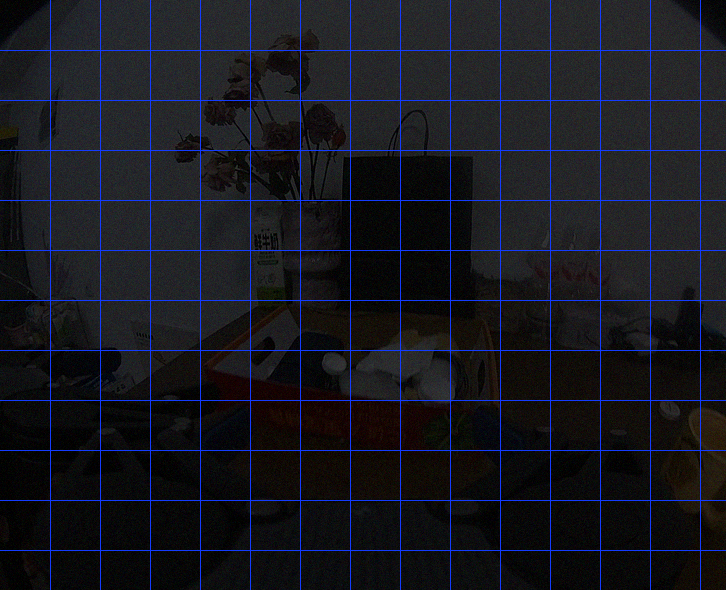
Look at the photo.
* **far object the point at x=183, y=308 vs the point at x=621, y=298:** The point at x=183, y=308
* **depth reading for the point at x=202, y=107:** 73.5 centimetres
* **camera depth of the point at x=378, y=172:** 58.4 centimetres
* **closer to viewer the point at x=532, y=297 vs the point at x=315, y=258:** The point at x=532, y=297
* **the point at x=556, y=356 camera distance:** 52.4 centimetres
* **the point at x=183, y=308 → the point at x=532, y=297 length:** 102.2 centimetres
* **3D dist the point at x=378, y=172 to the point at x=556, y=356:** 46.4 centimetres
